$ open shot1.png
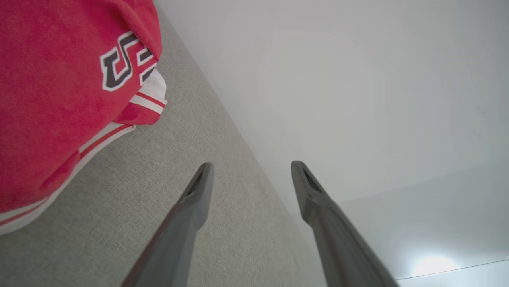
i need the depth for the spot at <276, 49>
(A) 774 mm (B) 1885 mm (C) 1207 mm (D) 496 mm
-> (D)
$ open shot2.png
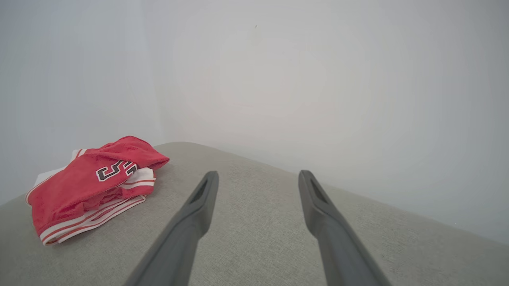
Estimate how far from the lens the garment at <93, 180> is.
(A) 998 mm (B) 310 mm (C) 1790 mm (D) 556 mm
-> (B)
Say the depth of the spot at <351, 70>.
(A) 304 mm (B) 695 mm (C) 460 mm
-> (C)
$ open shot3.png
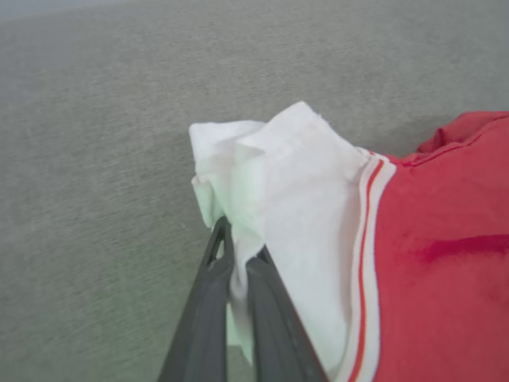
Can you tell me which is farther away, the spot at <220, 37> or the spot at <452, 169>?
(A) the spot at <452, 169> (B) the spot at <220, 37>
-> (B)
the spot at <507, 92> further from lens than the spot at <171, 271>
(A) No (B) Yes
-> (B)
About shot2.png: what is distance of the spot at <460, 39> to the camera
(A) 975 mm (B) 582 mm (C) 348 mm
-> (C)
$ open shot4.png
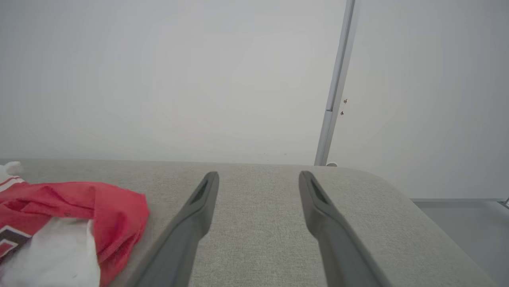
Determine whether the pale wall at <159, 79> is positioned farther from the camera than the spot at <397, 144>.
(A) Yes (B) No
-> (B)
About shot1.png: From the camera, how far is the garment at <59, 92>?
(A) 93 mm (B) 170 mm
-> (A)
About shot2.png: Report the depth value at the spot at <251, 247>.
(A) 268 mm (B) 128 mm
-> (A)
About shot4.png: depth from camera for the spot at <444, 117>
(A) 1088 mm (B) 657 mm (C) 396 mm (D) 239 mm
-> (B)
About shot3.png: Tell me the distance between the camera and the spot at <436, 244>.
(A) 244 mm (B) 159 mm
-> (B)
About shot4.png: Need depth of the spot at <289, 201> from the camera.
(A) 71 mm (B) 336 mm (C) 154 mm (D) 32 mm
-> (B)
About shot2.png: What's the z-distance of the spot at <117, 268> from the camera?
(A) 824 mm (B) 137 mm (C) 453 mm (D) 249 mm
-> (D)
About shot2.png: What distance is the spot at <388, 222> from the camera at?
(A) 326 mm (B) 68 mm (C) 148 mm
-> (A)
